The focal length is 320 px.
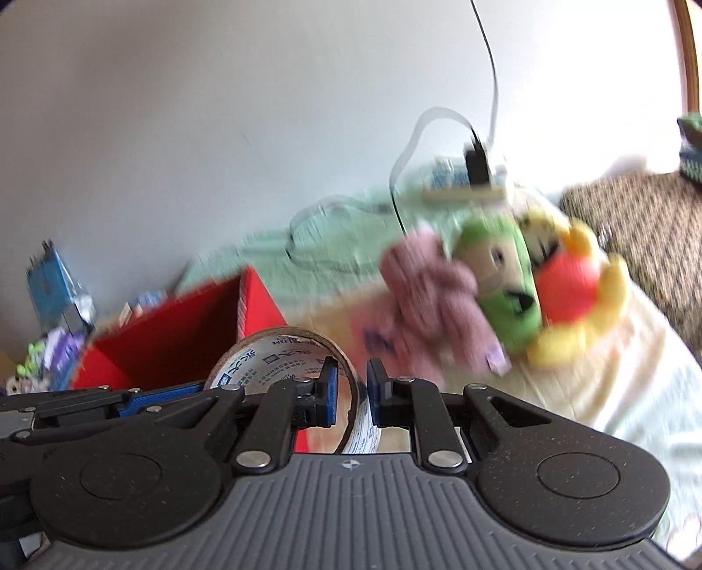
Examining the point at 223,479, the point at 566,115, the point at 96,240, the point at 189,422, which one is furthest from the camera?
the point at 96,240

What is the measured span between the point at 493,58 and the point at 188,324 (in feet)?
2.46

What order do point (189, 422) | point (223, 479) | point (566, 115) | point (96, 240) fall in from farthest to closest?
point (96, 240), point (566, 115), point (189, 422), point (223, 479)

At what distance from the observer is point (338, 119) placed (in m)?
0.60

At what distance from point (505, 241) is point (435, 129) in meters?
0.48

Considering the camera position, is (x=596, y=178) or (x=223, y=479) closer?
(x=223, y=479)

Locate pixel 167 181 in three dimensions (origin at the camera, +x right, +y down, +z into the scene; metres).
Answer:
(-0.423, -0.235, 0.638)

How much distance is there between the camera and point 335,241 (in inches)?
22.71

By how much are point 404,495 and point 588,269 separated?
0.895 feet

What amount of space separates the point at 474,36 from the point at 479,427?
2.395ft

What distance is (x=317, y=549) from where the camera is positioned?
3.5 cm

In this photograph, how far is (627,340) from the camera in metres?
0.24

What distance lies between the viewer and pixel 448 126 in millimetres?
622

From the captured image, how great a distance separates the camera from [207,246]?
743mm

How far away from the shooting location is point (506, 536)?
3.5 cm

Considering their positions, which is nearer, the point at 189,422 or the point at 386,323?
the point at 189,422

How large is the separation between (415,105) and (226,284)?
0.52 metres

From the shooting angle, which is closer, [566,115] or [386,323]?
[386,323]

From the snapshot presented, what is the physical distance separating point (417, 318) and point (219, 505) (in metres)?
0.23

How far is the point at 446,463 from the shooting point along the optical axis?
5.4 cm

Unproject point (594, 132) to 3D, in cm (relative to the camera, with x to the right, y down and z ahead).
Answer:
(64.1, -40.1, 61.8)

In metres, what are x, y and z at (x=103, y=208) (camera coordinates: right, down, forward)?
(-0.637, -0.195, 0.646)

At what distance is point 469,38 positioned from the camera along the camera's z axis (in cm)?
50.2
